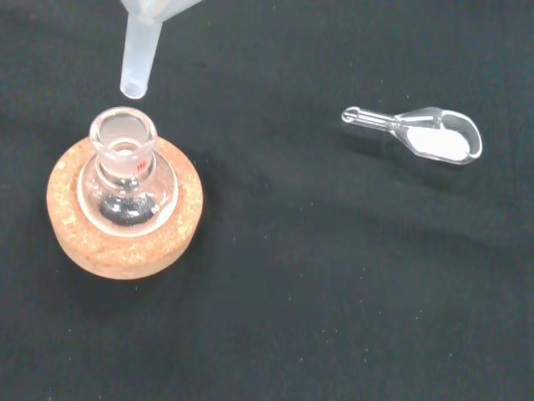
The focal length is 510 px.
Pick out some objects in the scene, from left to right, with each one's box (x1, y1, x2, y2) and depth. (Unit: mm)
clear glass flask: [77, 107, 179, 237], 243 mm
glass weighing scoop: [342, 107, 482, 165], 371 mm
white powder: [407, 127, 470, 161], 375 mm

